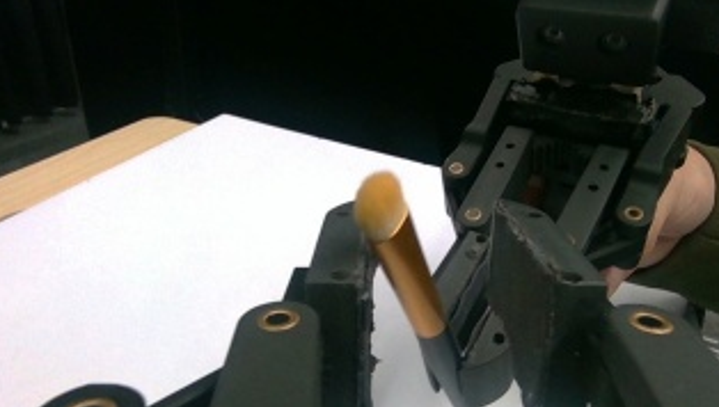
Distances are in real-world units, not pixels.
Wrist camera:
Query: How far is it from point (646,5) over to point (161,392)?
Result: ~27.3 centimeters
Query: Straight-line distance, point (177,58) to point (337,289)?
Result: I get 153.4 centimeters.
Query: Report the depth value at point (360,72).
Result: The depth is 132.1 centimeters.
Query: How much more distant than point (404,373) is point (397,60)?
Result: Around 97.9 centimeters, I think.
